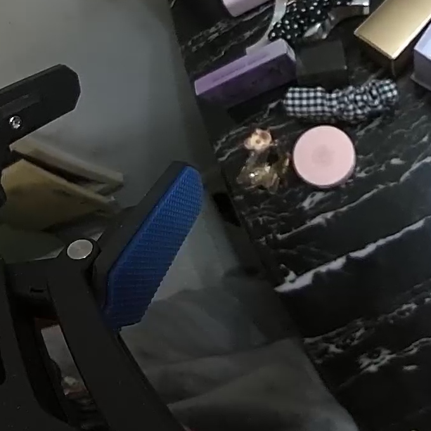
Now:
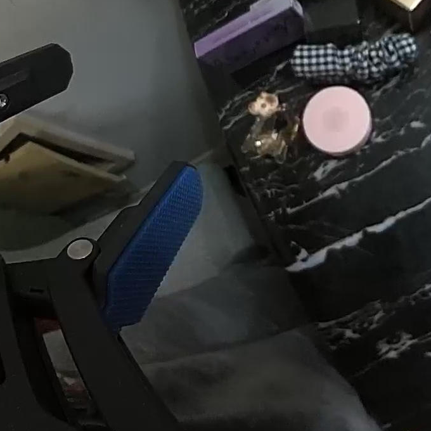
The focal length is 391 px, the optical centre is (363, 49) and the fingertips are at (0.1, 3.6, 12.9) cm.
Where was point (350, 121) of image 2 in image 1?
[336, 157]
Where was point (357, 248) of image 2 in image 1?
[341, 271]
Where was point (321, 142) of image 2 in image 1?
[309, 175]
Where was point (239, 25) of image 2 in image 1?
[237, 67]
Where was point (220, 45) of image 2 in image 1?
[218, 85]
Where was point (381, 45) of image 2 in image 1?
[366, 90]
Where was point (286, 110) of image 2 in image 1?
[278, 146]
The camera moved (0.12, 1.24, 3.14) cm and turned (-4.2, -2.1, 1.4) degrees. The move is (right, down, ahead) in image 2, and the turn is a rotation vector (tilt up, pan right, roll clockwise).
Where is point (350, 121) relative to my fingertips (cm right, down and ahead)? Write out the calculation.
Same point in image 1: (336, 157)
Lens distortion: small
Corrected for the turn = (336, 157) rotated by (4.2, 2.1, -1.4) degrees = (353, 127)
Disparity in y = 127 − 121 = 6 px, too small to triangulate
Depth by eye ≈ 27.9 cm
Right of the camera = (x − centre x) × depth / focal length = (350 − 363) × 27.9 / 391 = -0.9 cm
Down from the camera = (y − centre y) × depth / focal length = (121 − 49) × 27.9 / 391 = 5.1 cm
Offset = (right, down, depth) − fingertips = (-0.9, 5.1, 27.9) − (0.1, 3.6, 12.9) = (-1.0, 1.5, 15.0) cm
Between the fingers? no
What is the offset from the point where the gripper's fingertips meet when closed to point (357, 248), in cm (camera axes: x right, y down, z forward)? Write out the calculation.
Same point in image 1: (341, 271)
Lens distortion: too large to triangulate
Depth by eye ≈ 26.0 cm
Right of the camera ≈ -0.4 cm
Down from the camera ≈ 14.6 cm
Offset = (right, down, depth) − fingertips = (-0.4, 14.6, 26.0) − (0.1, 3.6, 12.9) = (-0.5, 11.0, 13.1) cm
Between the fingers? no
